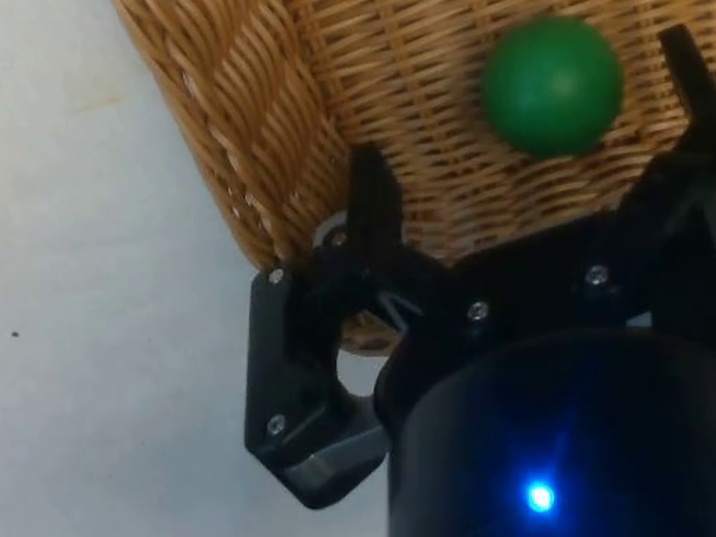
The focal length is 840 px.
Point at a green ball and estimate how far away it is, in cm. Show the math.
Position in the image: (551, 74)
Endpoints: (482, 87), (622, 87)
Apparent size = 622 - 482 = 140 px
Actual size ≈ 4.3 cm
Depth = focal length · actual size / apparent size = 840 · 4.3 / 140 = 25.8 cm
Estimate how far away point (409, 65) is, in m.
0.279
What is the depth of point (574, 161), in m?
0.293
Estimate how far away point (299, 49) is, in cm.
27.4
